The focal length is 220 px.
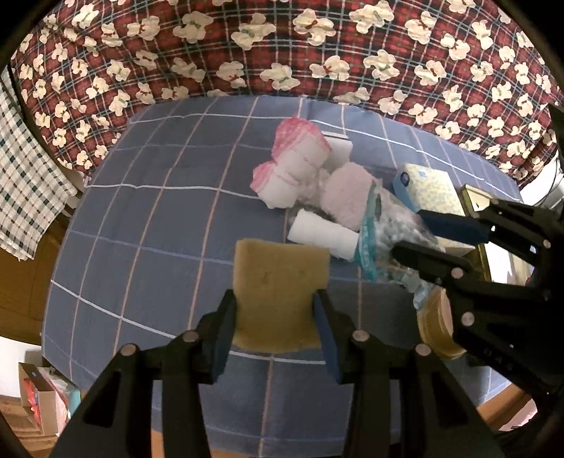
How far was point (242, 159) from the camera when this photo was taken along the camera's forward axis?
0.299m

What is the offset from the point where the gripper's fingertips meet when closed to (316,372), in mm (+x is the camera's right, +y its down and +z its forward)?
(40, 99, 57)

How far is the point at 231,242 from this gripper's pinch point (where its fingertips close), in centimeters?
12.8

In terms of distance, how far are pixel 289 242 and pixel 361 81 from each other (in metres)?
0.359

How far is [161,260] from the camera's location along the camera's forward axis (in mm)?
229

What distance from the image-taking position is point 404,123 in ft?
1.272

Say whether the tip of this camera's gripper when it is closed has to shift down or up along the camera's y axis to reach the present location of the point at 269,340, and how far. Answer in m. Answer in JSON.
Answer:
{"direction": "down", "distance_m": 0.019}

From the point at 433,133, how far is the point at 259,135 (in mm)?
447

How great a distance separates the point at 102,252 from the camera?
0.227 metres

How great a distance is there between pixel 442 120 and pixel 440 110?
0.112 feet

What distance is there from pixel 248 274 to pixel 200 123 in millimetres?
349

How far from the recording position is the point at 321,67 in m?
0.303

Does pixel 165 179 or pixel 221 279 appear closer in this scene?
pixel 221 279

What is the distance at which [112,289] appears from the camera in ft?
0.683

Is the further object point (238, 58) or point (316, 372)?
point (238, 58)

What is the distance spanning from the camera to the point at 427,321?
17.2 cm

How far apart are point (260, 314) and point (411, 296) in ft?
0.698

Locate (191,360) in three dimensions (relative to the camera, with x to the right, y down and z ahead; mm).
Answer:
(-31, 43, 65)

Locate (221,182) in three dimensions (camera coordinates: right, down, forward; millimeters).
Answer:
(-75, -78, 278)

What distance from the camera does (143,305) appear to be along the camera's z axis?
205mm

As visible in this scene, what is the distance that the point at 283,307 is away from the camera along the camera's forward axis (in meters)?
0.111

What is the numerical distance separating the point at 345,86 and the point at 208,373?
18.90 inches

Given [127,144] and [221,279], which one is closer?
[221,279]

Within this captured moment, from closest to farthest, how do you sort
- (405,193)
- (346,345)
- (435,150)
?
1. (346,345)
2. (405,193)
3. (435,150)

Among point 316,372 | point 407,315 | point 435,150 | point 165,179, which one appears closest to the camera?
point 316,372

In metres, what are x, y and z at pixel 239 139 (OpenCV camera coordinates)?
(-0.059, -0.163, 0.319)

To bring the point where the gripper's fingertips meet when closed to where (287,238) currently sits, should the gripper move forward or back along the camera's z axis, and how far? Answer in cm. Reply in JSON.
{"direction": "forward", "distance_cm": 11.7}
